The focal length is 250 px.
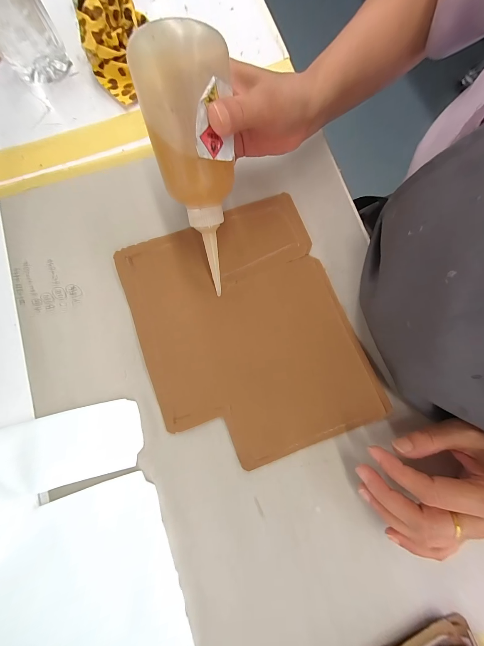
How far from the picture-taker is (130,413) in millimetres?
234

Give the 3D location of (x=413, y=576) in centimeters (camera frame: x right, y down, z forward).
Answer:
(14.8, 21.8, 21.7)

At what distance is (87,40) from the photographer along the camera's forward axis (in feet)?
0.874

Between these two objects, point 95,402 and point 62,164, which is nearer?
point 95,402

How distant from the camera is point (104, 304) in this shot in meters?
0.254

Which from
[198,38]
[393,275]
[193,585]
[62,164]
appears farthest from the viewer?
[62,164]

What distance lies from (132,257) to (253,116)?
0.537ft

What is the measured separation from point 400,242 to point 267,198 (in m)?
0.146

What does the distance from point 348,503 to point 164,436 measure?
173 mm

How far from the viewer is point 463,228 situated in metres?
0.147

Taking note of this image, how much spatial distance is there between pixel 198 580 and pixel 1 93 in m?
0.555

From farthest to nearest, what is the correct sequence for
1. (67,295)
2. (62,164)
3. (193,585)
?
(62,164) > (67,295) > (193,585)

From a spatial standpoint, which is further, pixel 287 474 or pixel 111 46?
pixel 111 46

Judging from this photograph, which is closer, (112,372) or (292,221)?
(112,372)

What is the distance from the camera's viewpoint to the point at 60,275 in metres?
0.260

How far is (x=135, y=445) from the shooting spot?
0.228 metres

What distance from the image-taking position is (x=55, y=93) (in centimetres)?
30.1

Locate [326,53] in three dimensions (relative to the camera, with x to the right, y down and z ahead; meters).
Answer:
(0.072, -0.229, 0.215)

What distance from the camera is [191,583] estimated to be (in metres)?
0.210

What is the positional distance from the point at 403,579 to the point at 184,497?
0.200m

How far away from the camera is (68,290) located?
258 mm

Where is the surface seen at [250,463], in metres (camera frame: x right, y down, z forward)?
(0.008, 0.126, 0.227)

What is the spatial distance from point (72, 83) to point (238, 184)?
9.65 inches
